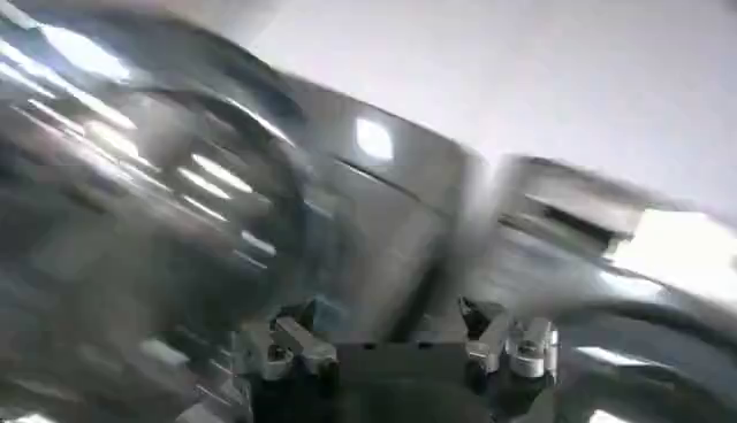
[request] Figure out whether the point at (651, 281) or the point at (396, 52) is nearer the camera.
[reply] The point at (651, 281).
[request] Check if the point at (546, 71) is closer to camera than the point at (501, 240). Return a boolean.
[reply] False
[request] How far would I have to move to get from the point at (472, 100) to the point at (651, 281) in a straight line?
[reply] 43cm.
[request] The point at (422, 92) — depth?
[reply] 76cm.
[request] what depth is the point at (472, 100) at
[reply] 75cm.
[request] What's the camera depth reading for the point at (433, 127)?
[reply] 73cm.
